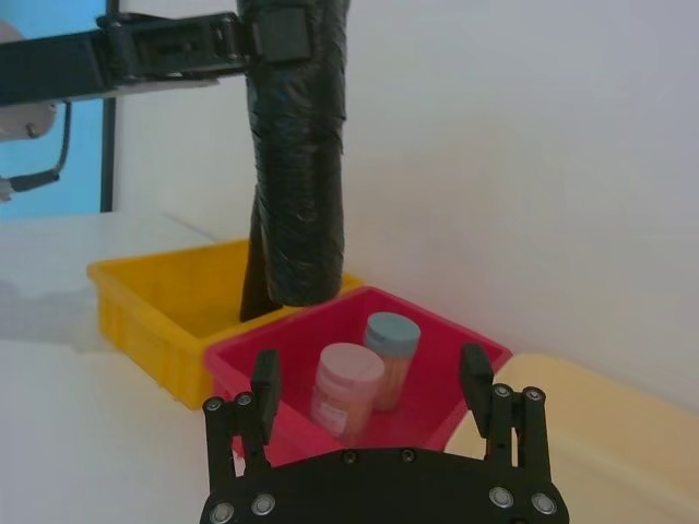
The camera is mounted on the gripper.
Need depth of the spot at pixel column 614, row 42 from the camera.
38.9 cm.
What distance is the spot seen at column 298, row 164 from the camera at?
19.7 cm.
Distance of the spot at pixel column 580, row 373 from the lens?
40.2 cm.
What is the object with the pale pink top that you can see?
It is a small jar with a pink lid.
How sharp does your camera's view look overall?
Somewhat soft and hazy
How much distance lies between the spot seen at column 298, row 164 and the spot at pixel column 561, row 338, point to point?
37.9 cm.
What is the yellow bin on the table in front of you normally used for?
Holding or storing items
